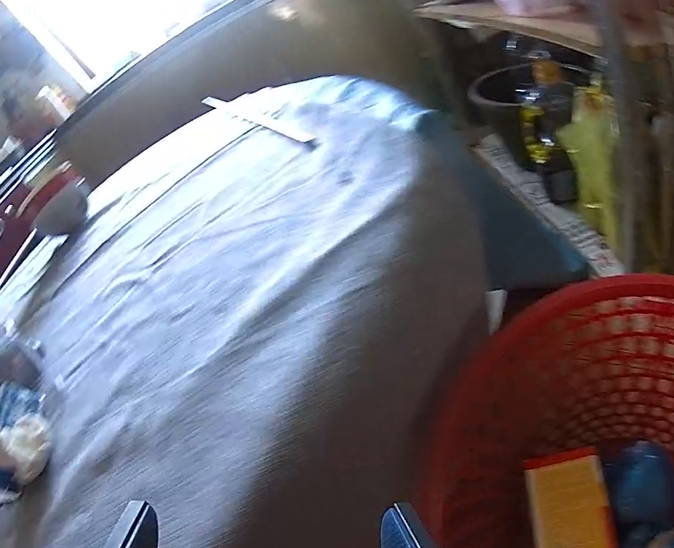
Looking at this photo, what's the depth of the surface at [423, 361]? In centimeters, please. Approximately 21.1cm.
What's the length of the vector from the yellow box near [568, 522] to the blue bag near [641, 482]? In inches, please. It comes to 2.2in.
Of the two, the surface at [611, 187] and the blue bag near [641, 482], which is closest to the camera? I'd say the blue bag near [641, 482].
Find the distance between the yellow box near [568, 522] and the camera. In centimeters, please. The camera is 19.4cm from the yellow box near [568, 522].
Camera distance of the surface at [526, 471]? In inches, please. It's roughly 9.0in from the lens.
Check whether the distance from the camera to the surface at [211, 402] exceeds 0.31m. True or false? False.
